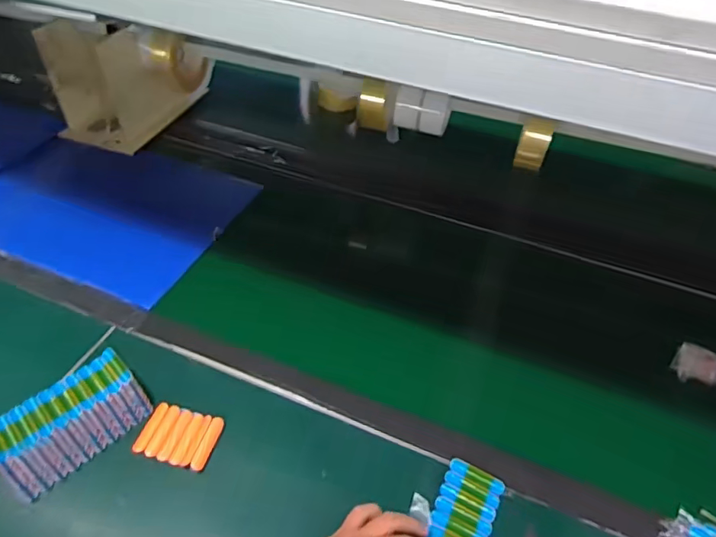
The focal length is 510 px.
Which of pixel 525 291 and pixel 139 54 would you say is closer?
pixel 525 291

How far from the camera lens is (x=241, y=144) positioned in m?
1.07

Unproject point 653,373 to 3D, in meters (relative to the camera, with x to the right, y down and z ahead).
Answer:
(0.433, 0.154, 0.766)

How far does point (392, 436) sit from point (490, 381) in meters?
0.27

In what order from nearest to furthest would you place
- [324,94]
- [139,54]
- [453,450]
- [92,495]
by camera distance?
[92,495]
[453,450]
[139,54]
[324,94]

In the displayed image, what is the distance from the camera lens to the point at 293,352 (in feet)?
2.57

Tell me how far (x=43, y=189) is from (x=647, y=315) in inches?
39.37

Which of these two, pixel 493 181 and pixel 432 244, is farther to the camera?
pixel 432 244

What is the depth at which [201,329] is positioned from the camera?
0.70 m

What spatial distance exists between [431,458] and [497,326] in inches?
11.21

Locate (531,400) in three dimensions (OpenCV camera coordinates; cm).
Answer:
(26.9, 20.5, 80.6)

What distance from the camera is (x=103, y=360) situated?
61.0cm

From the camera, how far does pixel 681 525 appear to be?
56.3 centimetres

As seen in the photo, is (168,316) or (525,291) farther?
(525,291)

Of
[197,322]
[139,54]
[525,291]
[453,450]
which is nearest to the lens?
[453,450]

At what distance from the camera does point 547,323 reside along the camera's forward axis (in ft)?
2.61

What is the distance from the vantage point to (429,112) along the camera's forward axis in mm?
866

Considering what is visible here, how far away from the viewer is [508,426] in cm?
81.4

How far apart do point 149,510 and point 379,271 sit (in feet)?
2.05

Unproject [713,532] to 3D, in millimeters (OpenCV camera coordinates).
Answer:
(377, 280, 557)

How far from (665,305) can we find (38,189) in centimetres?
102.1

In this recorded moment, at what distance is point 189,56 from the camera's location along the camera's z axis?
0.99 metres

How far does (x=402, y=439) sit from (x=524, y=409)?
27.9cm
